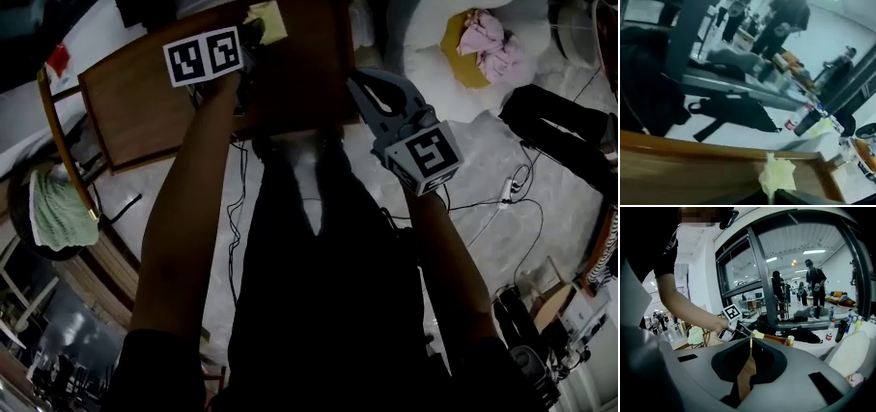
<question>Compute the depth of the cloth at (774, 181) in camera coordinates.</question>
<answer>91 mm</answer>
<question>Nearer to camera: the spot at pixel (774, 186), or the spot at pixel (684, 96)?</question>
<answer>The spot at pixel (774, 186)</answer>
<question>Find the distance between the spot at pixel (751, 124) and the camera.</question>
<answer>641 mm</answer>
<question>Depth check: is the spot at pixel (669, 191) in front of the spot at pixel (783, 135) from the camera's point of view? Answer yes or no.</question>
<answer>Yes</answer>
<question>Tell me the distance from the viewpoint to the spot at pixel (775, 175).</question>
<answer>94 mm</answer>
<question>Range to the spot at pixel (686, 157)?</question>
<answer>111 mm</answer>
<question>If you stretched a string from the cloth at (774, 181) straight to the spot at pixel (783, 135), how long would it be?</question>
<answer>684 mm</answer>
